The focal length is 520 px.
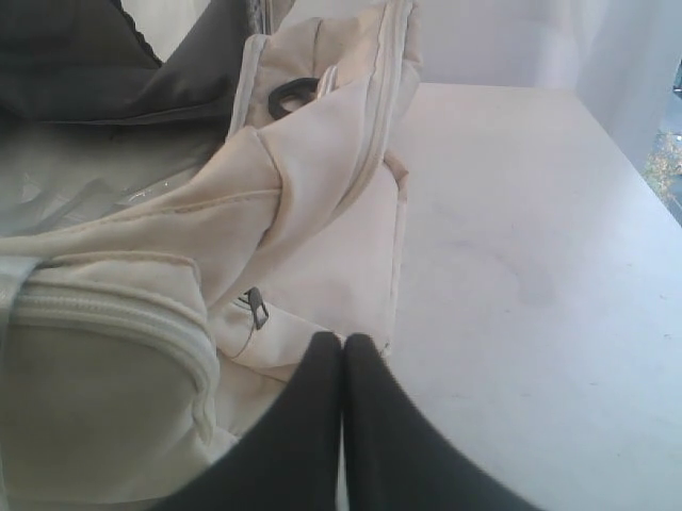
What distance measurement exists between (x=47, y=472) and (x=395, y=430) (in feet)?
0.450

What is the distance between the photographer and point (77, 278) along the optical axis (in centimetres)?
14.2

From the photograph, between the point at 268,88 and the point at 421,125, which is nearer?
the point at 268,88

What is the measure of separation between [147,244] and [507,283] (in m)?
0.289

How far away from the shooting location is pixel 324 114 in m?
0.197

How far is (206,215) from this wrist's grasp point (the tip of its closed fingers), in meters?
0.069

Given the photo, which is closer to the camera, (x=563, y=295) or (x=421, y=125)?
(x=563, y=295)

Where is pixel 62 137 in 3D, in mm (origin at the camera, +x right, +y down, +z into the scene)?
(-213, -73, 406)

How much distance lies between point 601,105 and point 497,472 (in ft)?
2.101

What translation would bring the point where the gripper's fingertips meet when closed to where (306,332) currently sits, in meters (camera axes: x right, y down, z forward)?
(-0.019, 0.024, 0.177)

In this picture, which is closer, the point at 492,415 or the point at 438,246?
the point at 492,415

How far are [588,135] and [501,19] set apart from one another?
0.749 ft

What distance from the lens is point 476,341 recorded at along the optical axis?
13.30 inches

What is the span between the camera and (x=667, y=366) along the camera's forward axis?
32.7 cm

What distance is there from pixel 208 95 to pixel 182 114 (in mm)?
26

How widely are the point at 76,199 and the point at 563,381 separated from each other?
32.9 centimetres

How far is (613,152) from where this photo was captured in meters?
0.535

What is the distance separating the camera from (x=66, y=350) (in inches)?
5.59

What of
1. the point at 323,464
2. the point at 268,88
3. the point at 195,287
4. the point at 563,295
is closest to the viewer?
the point at 323,464

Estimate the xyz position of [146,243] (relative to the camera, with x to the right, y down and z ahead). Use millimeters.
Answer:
(-57, 3, 154)

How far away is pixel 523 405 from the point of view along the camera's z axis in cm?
30.3

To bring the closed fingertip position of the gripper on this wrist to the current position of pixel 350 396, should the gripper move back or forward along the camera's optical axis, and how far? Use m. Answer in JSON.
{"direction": "back", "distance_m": 0.029}

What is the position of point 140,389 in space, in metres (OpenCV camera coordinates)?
(-0.058, 0.045, 0.154)

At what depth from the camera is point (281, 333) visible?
0.918 ft

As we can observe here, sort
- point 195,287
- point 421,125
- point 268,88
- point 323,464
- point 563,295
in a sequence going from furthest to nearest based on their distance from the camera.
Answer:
point 421,125 → point 563,295 → point 268,88 → point 195,287 → point 323,464

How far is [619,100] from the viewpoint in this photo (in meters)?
0.748

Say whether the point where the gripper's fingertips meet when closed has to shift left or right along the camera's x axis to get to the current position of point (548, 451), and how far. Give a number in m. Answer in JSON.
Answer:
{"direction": "right", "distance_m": 0.111}
